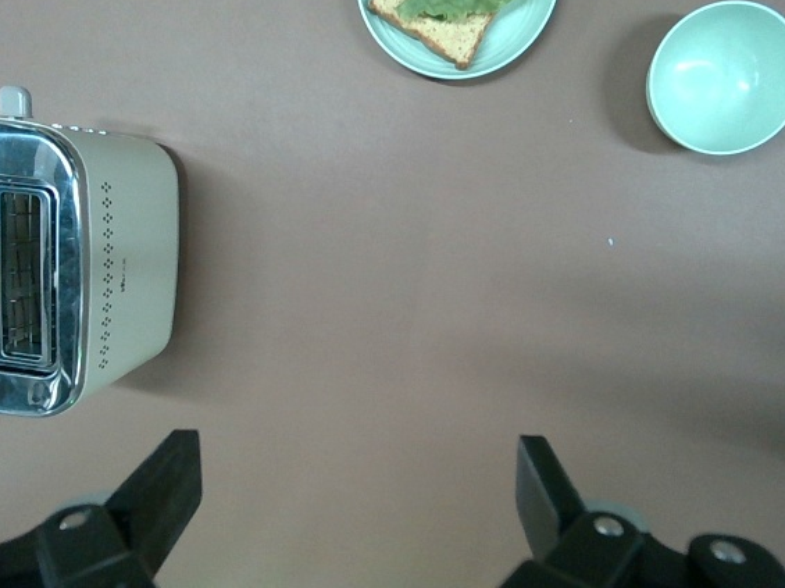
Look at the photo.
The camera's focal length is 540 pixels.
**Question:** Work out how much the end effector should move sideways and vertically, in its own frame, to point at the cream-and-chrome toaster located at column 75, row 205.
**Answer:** left: 25 centimeters, then up: 8 centimeters

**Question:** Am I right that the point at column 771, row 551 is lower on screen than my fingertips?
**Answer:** yes

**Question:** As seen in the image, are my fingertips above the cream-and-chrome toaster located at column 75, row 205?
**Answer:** no

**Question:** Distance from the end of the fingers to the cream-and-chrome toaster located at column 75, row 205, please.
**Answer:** roughly 38 centimeters

